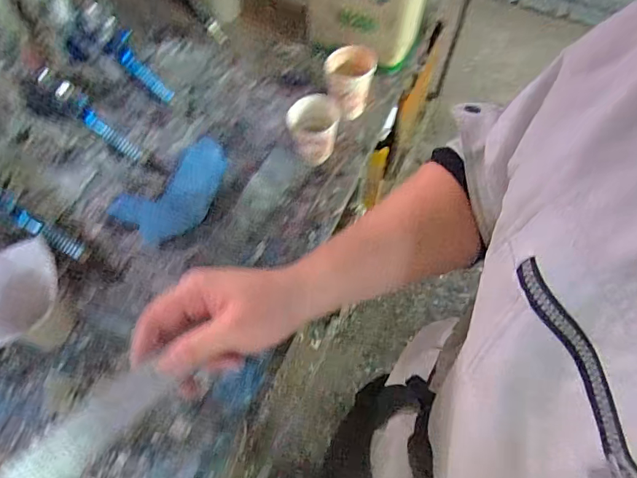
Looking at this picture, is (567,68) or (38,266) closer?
(567,68)

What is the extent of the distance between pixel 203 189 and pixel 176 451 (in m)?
0.352

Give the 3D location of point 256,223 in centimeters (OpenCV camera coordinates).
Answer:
(-9.3, -2.0, 64.6)

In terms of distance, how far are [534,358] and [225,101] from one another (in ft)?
2.219

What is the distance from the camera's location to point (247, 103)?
78.3 centimetres

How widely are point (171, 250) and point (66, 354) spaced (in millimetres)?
194

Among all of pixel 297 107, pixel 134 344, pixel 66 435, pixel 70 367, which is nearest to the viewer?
pixel 66 435

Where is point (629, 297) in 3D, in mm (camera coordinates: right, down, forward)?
(144, 28, 211)

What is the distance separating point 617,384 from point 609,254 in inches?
2.49

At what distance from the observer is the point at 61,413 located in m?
0.513

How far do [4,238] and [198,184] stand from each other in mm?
279

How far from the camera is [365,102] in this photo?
0.728 m

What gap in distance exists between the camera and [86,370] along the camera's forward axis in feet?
1.783

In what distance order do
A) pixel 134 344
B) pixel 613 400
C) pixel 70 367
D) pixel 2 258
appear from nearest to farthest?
pixel 613 400, pixel 134 344, pixel 2 258, pixel 70 367

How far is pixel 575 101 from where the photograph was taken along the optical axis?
0.247 m

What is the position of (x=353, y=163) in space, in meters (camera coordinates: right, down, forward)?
(0.053, -0.115, 0.720)

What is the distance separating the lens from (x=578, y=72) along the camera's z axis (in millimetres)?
252

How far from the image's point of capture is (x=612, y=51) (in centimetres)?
24.5

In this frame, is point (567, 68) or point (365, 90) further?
point (365, 90)

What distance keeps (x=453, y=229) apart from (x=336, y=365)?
46.07 inches

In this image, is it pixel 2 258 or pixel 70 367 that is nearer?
pixel 2 258

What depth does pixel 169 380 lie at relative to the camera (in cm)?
32.1

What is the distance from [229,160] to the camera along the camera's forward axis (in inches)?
26.63
